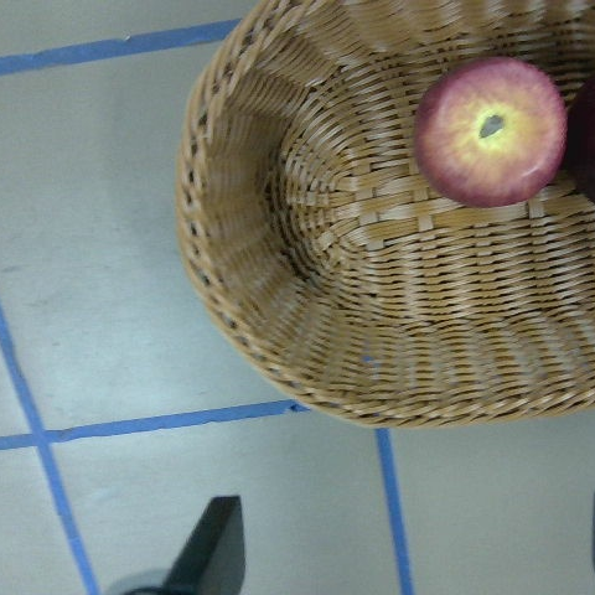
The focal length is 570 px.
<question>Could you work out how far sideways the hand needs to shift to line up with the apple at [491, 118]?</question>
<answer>Looks like 43 millimeters to the right.</answer>
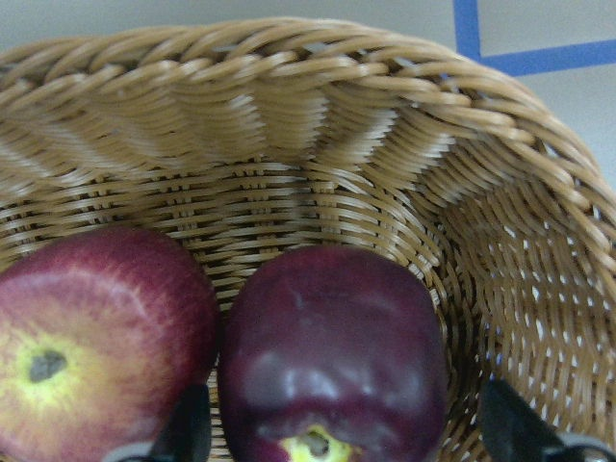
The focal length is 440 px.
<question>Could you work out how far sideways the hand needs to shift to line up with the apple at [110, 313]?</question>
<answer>Looks like 68 millimeters to the left.</answer>
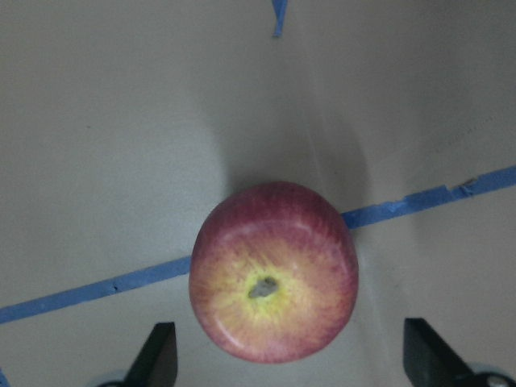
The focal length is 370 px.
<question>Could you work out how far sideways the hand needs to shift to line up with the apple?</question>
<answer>Looks like 7 millimeters to the left.</answer>
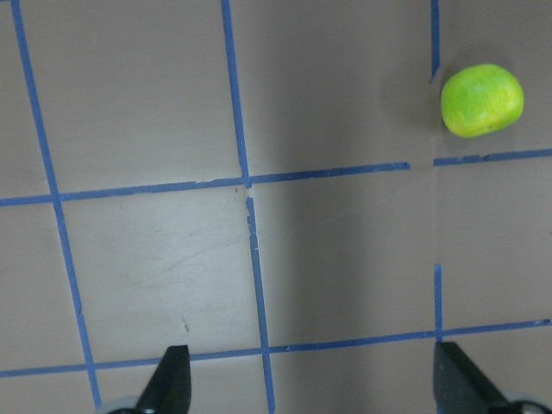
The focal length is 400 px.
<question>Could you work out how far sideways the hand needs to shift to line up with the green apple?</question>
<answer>Looks like 208 millimeters to the right.</answer>
